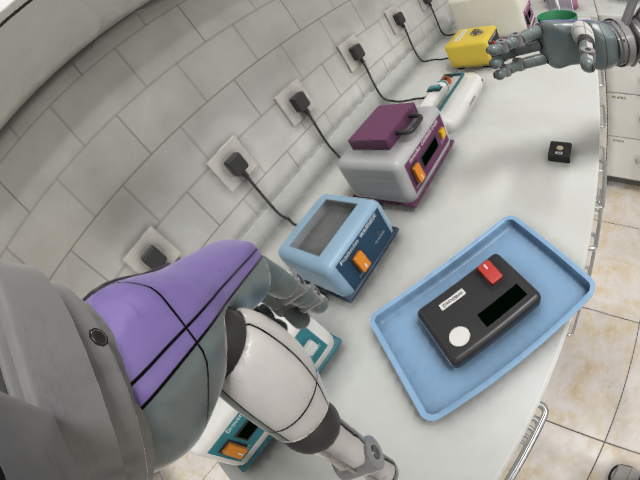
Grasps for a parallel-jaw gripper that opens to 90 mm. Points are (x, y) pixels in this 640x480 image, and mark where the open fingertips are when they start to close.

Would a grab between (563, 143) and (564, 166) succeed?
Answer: Yes

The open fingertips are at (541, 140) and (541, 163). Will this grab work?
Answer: No

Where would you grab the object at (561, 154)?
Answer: [[544, 152], [577, 156]]

